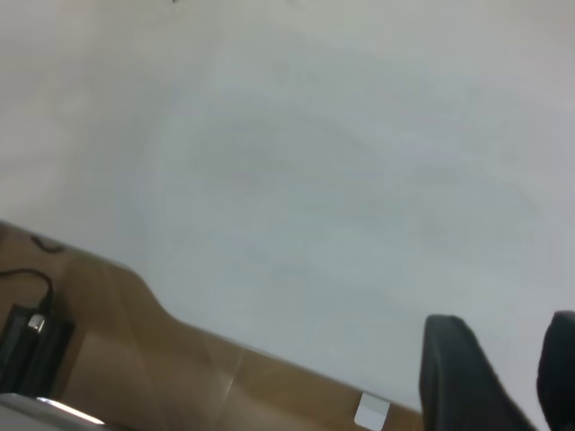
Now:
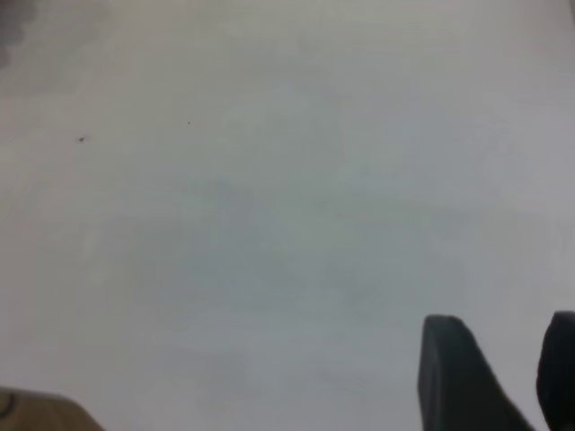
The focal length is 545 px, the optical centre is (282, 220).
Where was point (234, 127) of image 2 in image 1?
[341, 18]
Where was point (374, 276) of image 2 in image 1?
[461, 215]
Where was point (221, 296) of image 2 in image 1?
[295, 204]
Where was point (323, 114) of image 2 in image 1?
[443, 20]
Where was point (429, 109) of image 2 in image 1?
[565, 36]
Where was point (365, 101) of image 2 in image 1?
[494, 12]
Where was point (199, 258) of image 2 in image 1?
[278, 159]
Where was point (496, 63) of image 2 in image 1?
out of view
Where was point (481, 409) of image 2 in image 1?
on the gripper
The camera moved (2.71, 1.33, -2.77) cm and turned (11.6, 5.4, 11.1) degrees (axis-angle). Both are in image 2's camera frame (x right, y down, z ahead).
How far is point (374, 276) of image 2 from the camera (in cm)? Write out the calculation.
Same point in image 1: (461, 215)
Lens distortion: small
Without the rotation = (461, 215) rotated by (-11.6, -5.4, -11.1) degrees = (414, 295)
Disparity in x = 414 - 374 = 40 px
Pixels from centre = 414 - 282 = 132 px
Depth = (focal length * move right - pixels from centre * move ahead) / disparity = (545 * 2.71 - 132 * (-2.77)) / 40 = (1476.95 - (-365.64)) / 40 = 1842.59 / 40 = 46.1 cm
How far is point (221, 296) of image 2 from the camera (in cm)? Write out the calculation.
Same point in image 1: (295, 204)
Lens distortion: small
Without the rotation = (295, 204) rotated by (-11.6, -5.4, -11.1) degrees = (251, 318)
Disparity in x = 251 - 221 = 30 px
Pixels from centre = 251 - 282 = -31 px
Depth = (focal length * move right - pixels from centre * move ahead) / disparity = (545 * 2.71 - (-31) * (-2.77)) / 30 = (1476.95 - 85.87) / 30 = 1391.08 / 30 = 46.4 cm
